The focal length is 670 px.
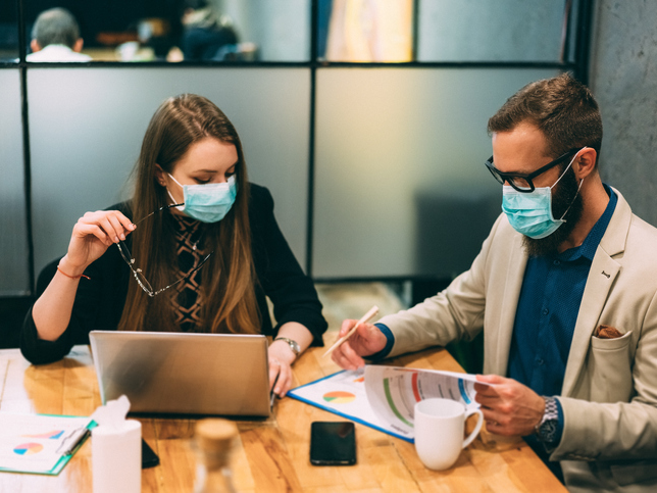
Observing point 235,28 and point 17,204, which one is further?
point 235,28

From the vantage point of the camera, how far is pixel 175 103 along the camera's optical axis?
179cm

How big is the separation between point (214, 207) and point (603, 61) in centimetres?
162

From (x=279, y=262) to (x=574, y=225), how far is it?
0.84 metres

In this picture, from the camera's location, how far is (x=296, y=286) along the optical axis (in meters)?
1.92

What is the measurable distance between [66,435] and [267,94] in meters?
1.48

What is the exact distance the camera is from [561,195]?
4.88 feet

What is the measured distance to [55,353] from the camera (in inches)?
63.0

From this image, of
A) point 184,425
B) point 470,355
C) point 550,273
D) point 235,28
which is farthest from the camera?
point 235,28

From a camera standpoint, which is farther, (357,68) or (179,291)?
(357,68)

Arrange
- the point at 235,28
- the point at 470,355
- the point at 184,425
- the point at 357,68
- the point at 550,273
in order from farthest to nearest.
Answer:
the point at 235,28, the point at 357,68, the point at 470,355, the point at 550,273, the point at 184,425

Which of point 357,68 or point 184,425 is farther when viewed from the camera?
point 357,68

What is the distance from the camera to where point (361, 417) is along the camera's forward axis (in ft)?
4.45

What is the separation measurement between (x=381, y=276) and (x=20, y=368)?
1.42 meters

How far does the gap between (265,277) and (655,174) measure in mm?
1288

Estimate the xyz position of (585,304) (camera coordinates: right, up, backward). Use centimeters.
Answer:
(56, -13, -146)

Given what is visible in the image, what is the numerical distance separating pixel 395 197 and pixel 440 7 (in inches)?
32.0

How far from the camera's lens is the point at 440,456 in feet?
3.85

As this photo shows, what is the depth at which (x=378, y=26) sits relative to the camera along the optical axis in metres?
2.94

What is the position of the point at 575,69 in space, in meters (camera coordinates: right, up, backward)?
(0.96, 0.68, -2.57)

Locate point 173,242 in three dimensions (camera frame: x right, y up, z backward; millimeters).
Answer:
(-414, 11, -1809)

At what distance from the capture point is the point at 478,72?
8.26ft

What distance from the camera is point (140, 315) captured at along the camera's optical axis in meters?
1.71
